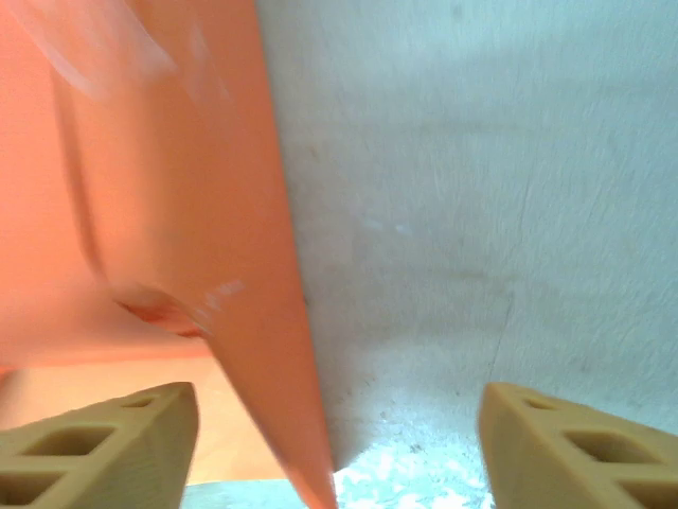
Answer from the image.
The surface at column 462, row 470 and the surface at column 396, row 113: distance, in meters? about 0.112 m
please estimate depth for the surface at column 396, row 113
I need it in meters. about 0.131 m
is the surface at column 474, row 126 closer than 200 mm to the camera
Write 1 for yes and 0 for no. 1
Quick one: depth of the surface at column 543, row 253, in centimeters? about 11.9 cm
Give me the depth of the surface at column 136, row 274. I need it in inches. about 3.0 in
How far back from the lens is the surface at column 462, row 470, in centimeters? about 12.6 cm
